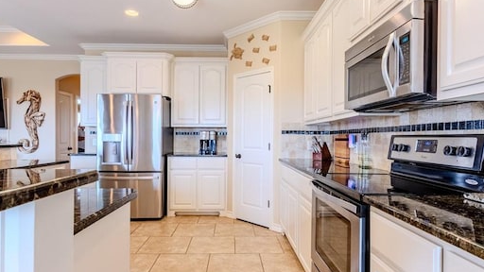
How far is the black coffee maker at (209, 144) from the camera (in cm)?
480.5
